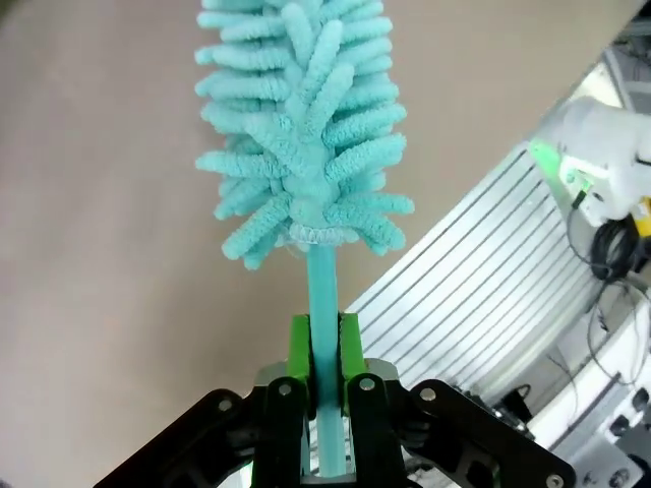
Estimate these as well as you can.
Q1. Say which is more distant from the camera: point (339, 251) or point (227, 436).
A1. Point (339, 251).

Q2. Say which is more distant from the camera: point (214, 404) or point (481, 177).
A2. Point (481, 177).

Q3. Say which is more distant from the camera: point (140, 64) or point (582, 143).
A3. Point (582, 143).

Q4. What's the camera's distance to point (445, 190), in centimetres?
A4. 31 cm.

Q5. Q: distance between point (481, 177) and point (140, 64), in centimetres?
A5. 29 cm.

